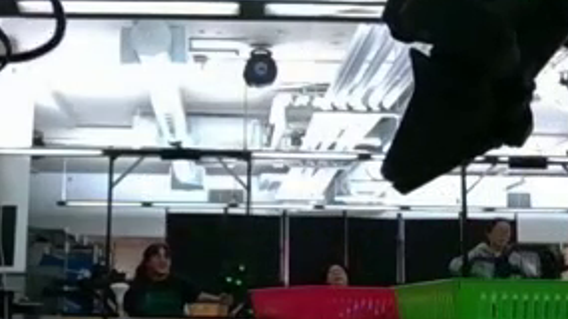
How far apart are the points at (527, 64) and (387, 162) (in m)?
0.097
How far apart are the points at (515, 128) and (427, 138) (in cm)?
10.0
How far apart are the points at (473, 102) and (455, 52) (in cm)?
3.1
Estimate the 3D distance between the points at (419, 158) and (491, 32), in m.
0.095
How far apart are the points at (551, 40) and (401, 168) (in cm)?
11.5
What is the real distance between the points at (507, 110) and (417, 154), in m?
0.107
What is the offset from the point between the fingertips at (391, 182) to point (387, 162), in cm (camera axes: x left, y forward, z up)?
0.8, -2.1, 1.1
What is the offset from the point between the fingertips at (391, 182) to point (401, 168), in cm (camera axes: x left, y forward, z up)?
0.1, -2.7, 0.6
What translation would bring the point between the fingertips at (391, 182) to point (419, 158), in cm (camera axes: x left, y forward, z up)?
-0.9, -3.1, 1.2
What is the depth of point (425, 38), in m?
0.455
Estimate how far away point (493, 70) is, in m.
0.343
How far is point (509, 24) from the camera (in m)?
0.330
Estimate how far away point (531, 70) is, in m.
0.395
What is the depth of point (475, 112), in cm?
37.9
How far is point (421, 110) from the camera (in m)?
0.403
